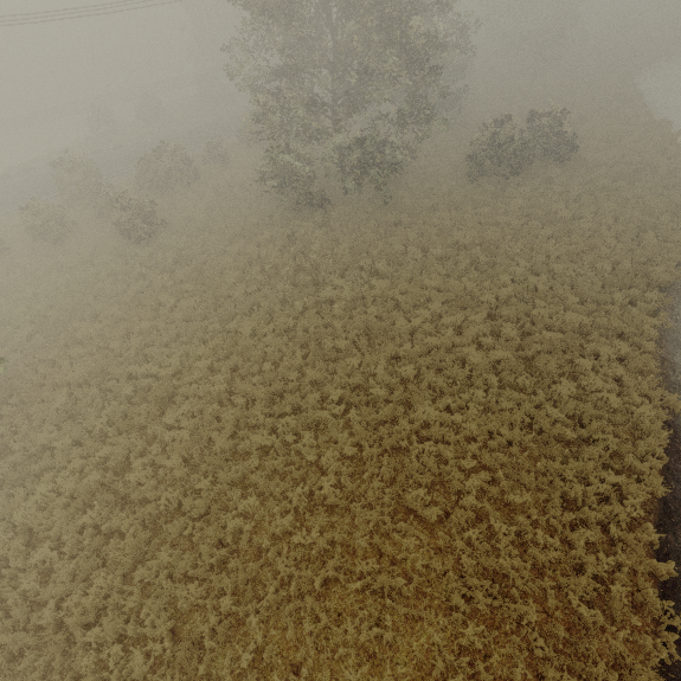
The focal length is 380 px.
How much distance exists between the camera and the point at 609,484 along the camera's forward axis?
409 inches

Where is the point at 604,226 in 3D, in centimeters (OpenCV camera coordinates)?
(1320, -568, 1884)

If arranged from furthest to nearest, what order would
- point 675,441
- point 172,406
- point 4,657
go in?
point 172,406 → point 675,441 → point 4,657

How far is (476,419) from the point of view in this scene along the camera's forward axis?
11.6 metres

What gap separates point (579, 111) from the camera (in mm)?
31475

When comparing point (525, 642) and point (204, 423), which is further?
point (204, 423)

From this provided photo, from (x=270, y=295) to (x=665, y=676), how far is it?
16.9m

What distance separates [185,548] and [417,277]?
1359 cm

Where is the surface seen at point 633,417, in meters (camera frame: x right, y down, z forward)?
(9.11, 2.40, 11.75)

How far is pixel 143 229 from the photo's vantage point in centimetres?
2382

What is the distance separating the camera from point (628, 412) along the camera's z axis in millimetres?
11886

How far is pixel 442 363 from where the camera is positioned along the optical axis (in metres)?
13.8

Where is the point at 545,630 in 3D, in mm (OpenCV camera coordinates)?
(4537, 6418, 8369)

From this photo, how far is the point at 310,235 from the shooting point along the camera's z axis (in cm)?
2103

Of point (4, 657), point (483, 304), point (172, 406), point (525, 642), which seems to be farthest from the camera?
point (483, 304)

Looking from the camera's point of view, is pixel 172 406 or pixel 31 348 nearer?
pixel 172 406

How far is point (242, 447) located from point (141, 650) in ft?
17.3

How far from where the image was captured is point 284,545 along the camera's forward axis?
10149 millimetres
